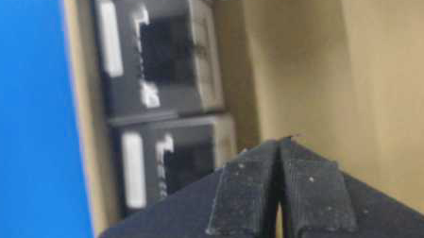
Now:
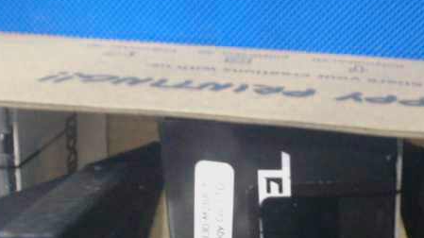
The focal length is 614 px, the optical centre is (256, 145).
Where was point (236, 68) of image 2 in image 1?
out of view
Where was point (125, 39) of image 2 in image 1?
out of view
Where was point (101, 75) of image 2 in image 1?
out of view
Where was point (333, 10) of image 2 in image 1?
out of view
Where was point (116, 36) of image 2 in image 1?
out of view
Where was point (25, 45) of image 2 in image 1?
out of view
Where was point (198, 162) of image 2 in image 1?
out of view
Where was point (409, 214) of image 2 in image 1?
on the gripper
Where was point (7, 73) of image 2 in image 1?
out of view
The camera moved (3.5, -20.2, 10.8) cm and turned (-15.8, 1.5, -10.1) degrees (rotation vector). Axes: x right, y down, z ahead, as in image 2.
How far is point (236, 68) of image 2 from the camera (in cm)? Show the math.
Same point in image 1: out of view, so can't triangulate
Depth: about 14.0 cm
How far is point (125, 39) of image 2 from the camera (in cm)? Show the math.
Same point in image 1: out of view, so can't triangulate
Depth: about 17.3 cm
